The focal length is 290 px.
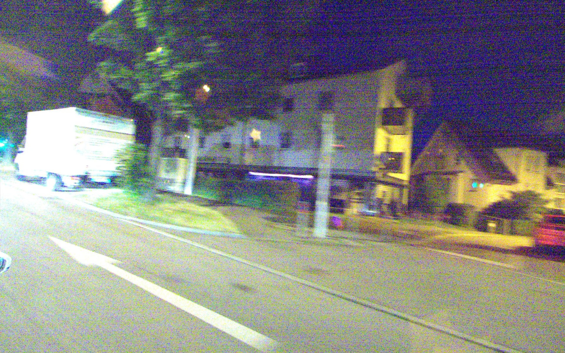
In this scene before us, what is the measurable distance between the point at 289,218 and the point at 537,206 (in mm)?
27573

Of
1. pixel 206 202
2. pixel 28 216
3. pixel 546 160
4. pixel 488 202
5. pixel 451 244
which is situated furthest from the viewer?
pixel 546 160

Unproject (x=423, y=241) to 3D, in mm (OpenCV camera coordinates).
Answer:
(4801, 1901, 9994)

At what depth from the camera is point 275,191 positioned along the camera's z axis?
1304cm

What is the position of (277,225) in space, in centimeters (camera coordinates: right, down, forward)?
(-22, 124, 911)

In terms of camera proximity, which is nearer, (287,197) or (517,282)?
(517,282)

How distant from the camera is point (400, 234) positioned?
11.2 metres

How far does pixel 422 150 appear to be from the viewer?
36.1 meters

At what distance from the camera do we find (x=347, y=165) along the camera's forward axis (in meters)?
19.1

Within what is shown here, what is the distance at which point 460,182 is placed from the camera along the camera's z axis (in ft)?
102

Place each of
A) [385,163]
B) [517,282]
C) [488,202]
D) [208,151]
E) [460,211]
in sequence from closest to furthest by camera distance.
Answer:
[517,282] → [385,163] → [460,211] → [208,151] → [488,202]

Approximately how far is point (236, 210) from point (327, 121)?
5091 mm

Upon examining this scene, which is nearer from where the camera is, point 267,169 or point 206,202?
point 206,202

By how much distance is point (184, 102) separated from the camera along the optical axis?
849cm

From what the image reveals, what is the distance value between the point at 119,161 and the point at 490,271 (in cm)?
1076

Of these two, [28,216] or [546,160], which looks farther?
[546,160]

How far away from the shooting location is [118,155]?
949 centimetres

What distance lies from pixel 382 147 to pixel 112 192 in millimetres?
15513

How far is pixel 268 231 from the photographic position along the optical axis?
26.0 feet

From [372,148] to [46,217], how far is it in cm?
1621

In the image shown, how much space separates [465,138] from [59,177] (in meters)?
35.2

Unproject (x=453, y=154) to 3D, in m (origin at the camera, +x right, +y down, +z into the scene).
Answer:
(19.12, -3.24, 32.67)

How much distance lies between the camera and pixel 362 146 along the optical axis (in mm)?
18591
